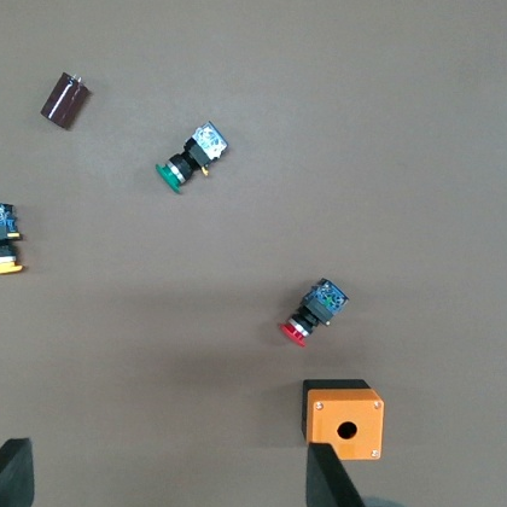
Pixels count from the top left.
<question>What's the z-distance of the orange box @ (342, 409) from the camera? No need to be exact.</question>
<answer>0.51 m</answer>
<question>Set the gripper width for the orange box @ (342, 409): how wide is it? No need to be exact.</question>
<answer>0.09 m</answer>
